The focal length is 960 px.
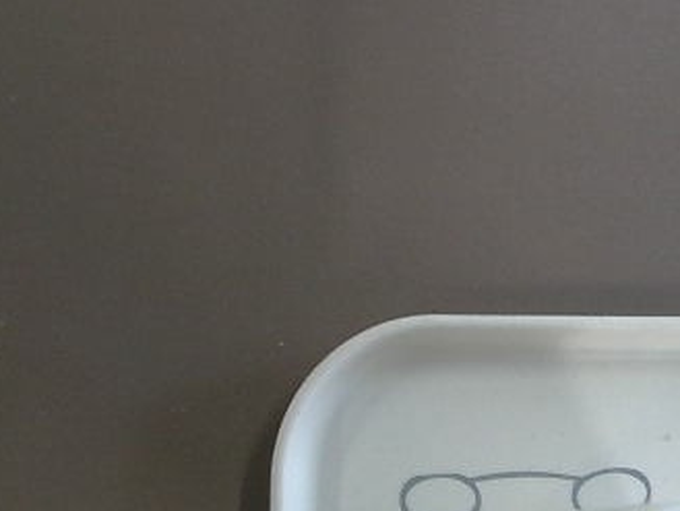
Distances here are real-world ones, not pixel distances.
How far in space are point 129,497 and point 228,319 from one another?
0.143 ft

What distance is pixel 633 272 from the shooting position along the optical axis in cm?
23.2

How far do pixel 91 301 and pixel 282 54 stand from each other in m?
0.071

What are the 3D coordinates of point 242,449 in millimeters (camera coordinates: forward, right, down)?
(220, -21, 43)

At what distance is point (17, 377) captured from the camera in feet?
0.714

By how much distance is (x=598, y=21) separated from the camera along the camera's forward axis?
23.8 centimetres

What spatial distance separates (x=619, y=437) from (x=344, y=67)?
0.362 ft

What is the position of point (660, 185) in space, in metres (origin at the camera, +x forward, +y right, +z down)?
(0.235, 0.080, -0.018)

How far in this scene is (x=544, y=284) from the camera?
0.753 feet

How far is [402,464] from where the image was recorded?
0.221 metres

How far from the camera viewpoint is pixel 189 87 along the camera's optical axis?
22.8 centimetres

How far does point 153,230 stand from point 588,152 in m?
0.106

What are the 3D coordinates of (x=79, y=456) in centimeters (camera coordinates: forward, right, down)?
(21.7, -5.6, 4.3)

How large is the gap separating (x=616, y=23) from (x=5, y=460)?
6.94 inches

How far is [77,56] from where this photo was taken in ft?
0.742

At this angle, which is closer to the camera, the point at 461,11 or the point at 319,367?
the point at 319,367

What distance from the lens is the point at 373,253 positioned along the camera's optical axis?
22.7 cm

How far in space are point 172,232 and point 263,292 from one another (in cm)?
2.5

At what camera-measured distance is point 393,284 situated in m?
0.226
